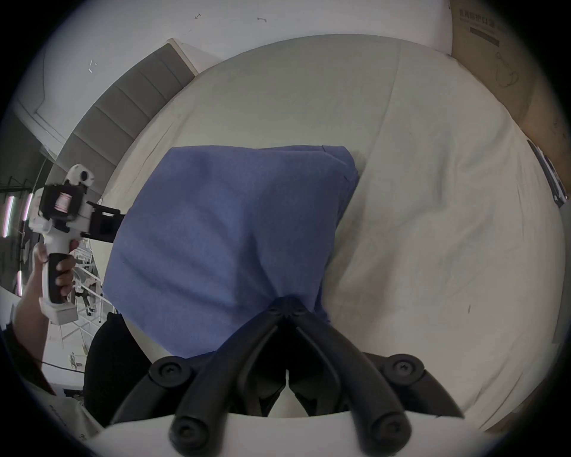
Prompt: For the log: distance between the surface at <196, 143> and the surface at <332, 256>?
A. 261 mm B. 567 mm
Response: A.

Prompt: Given 130 mm, is the surface at <249, 127> nearer the camera than that?
A. No B. Yes
Response: A.

Prompt: How far does the surface at <184, 115> lie from the point of view of this shot?
A. 540 mm B. 113 mm C. 190 mm D. 321 mm
Response: D.

Prompt: If I'm looking through this camera, how far away is the surface at <346, 216>?
A. 70 mm B. 121 mm
Response: B.

Prompt: What's the depth of the surface at <379, 205> in this frame?
A. 248 mm B. 115 mm
Response: B.

Prompt: For the log: distance between the surface at <305, 231> and the surface at <346, 216>?
A. 33 mm B. 51 mm
Response: A.

Prompt: I want the depth gap: how far behind the surface at <305, 231> is the surface at <196, 143>?
A. 27 mm B. 55 mm C. 221 mm D. 110 mm
Response: D.

Prompt: I'd like the distance from the camera to the surface at <332, 256>.
A. 549 mm B. 252 mm C. 116 mm
Response: C.

